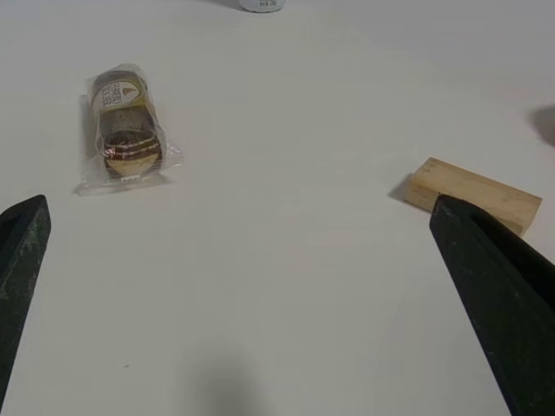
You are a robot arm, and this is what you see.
- Euclidean distance the spot at pixel (229, 60) to the spot at pixel (260, 100) (centimetres): 7.7
- camera depth of the spot at pixel (548, 185) (centimetres): 33.0
- the spot at pixel (401, 114) depth value (centimetres): 38.8
- nearest pick (the spot at pixel (10, 284), the spot at pixel (260, 100)): spot at pixel (10, 284)
- true distance the spot at pixel (401, 114) to the spot at pixel (234, 44) (centimetres): 17.8
- camera-to-spot at pixel (440, 47) distance (centimetres): 49.0
- distance from camera to the spot at pixel (234, 44) (centimetres): 48.1
- line length the spot at pixel (548, 185) to the spot at pixel (440, 47) (centimetres): 20.5
